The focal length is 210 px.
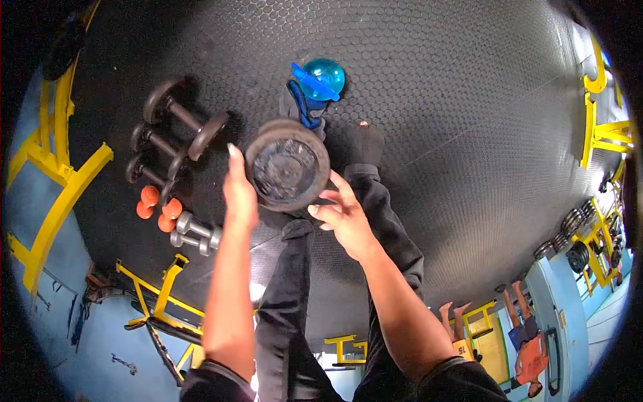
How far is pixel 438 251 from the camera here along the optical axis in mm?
945

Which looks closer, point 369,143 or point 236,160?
point 236,160

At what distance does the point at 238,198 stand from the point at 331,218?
13.5 cm

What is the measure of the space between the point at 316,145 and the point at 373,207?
9.13 inches

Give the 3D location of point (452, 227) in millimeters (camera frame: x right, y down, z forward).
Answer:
(580, 105, 790)

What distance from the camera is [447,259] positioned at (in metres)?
1.014

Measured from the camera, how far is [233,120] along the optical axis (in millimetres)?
494

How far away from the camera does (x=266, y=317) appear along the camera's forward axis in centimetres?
43.9

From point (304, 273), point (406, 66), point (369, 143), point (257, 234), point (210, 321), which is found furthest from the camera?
point (257, 234)

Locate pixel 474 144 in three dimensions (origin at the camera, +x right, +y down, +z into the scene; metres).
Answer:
(0.484, -0.190, 0.508)

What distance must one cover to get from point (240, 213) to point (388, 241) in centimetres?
29.6

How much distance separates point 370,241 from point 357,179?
0.312 m

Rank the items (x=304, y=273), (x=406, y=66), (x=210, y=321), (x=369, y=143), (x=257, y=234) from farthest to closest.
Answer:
1. (x=257, y=234)
2. (x=304, y=273)
3. (x=369, y=143)
4. (x=406, y=66)
5. (x=210, y=321)

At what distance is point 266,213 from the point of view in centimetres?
74.8

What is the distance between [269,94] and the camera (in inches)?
17.63

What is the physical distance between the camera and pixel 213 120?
408mm

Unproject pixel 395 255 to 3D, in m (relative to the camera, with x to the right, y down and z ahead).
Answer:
(0.148, 0.106, 0.397)

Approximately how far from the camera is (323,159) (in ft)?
1.034

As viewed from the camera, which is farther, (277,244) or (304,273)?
(277,244)

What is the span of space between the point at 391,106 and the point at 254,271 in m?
1.043

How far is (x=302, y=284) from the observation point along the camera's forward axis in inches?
22.24

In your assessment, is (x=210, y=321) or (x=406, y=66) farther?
(x=406, y=66)

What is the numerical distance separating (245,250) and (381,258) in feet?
0.654
